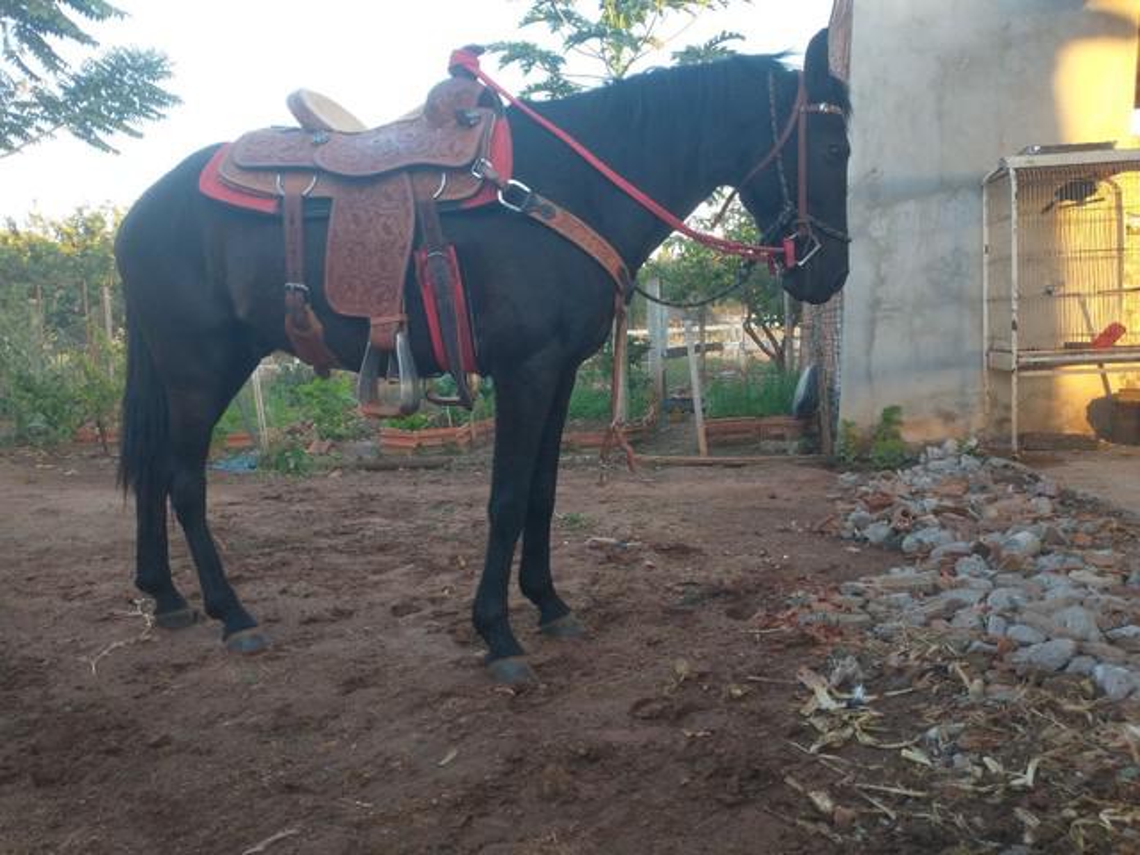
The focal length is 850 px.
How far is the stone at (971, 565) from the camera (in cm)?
364.5
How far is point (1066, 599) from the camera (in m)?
2.971
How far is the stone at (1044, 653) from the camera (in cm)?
256.8
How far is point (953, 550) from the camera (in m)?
3.916
